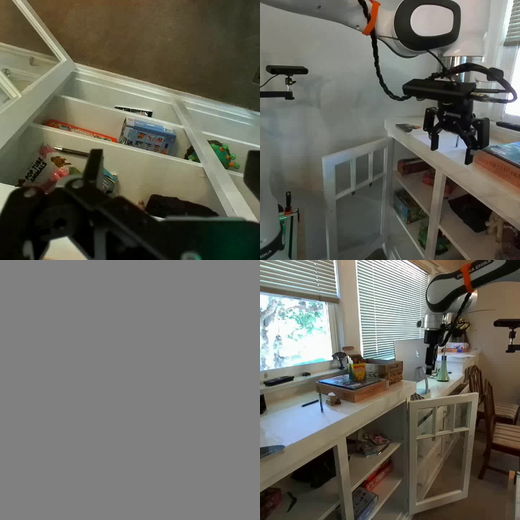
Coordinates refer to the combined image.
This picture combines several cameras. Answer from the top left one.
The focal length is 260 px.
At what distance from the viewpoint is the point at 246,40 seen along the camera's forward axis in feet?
4.07

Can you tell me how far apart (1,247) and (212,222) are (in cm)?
7.0

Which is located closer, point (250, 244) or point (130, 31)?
point (250, 244)

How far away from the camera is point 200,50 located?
1.27 m

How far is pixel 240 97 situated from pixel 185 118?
0.48 m

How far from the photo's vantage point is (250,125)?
1320mm

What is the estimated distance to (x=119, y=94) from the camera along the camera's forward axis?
1258 millimetres

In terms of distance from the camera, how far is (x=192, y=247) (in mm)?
73

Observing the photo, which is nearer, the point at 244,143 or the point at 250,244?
the point at 250,244

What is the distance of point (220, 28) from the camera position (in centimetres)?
121.8

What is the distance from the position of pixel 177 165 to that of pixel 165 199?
0.11 meters

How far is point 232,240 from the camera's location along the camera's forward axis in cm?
8.7

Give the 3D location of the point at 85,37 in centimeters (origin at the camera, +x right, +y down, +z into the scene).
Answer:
(-21.5, -44.8, 127.2)

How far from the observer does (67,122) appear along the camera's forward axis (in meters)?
1.01

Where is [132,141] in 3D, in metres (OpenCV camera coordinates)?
(0.008, 0.043, 0.971)

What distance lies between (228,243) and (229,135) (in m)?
1.34
